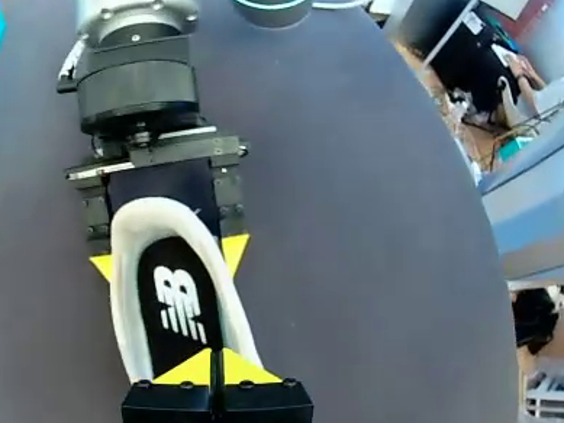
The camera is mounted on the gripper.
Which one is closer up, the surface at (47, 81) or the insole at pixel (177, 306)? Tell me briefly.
The insole at pixel (177, 306), I think.
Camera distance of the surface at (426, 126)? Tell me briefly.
The camera is 396 millimeters from the surface at (426, 126).
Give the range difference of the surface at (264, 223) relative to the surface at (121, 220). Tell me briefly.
The surface at (264, 223) is 142 millimeters farther back.
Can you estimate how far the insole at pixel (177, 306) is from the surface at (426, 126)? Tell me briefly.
Just about 394 millimeters.
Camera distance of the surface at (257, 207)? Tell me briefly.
287 millimeters from the camera.
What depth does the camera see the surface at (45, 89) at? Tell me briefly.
Roughly 276 millimeters.
